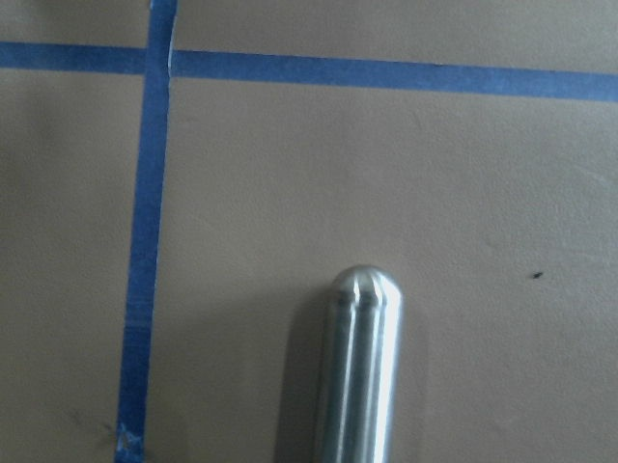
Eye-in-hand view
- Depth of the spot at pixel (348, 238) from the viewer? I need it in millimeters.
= 155
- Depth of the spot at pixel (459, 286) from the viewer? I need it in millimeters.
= 154
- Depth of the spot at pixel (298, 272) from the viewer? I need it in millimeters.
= 155
